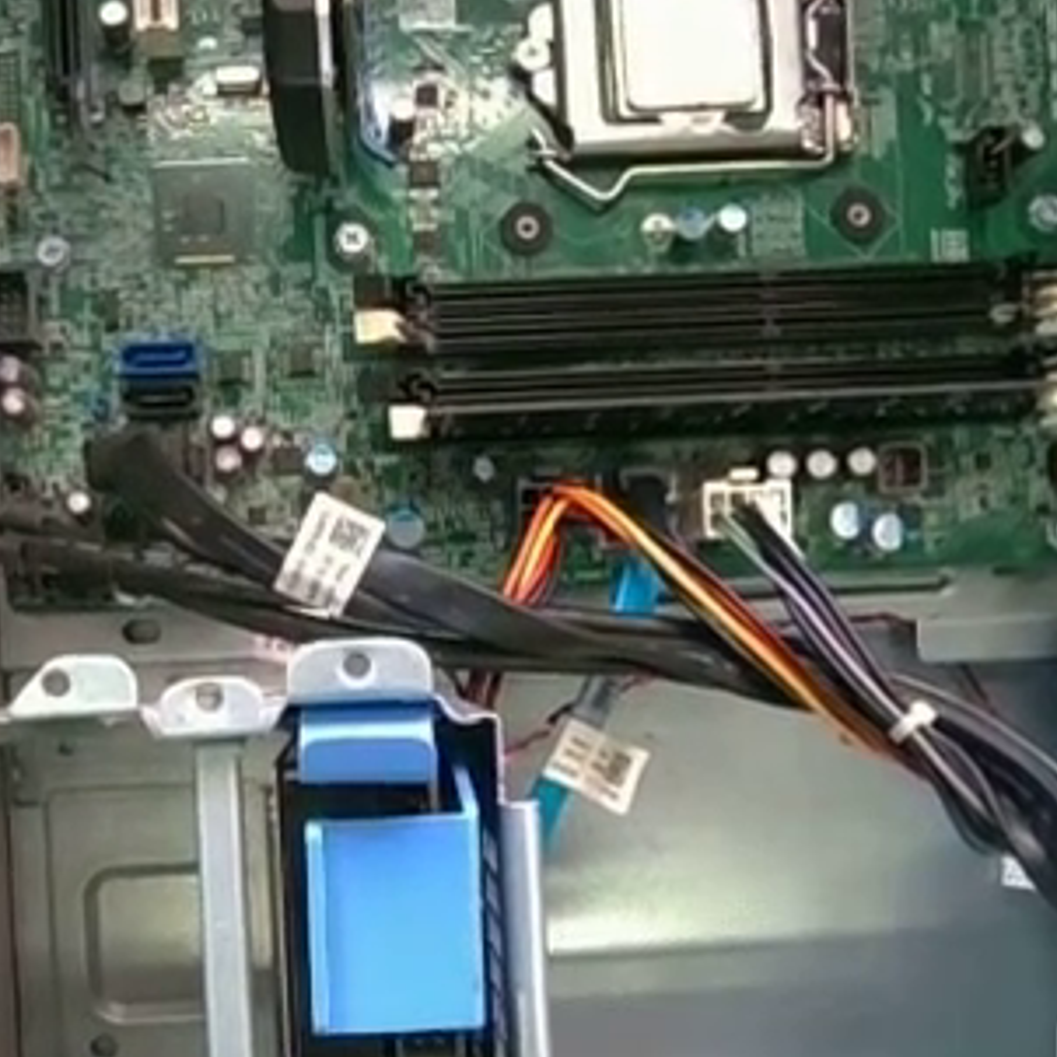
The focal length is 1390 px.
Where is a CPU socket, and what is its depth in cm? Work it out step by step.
Position in the image: (670, 54)
Edge pixels: (520, 69), (845, 48)
Span in pixels = √((845 − 520)² + (69 − 48)²) = 326 px
True span ≈ 7.3 cm
Depth = focal length × true span / span in pixels = 1390 × 7.3 / 326 = 31.1 cm
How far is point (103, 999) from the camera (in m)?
0.320
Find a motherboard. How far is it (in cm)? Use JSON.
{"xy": [460, 159], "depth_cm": 30.8}
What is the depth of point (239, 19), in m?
0.305
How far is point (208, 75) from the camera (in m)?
0.305
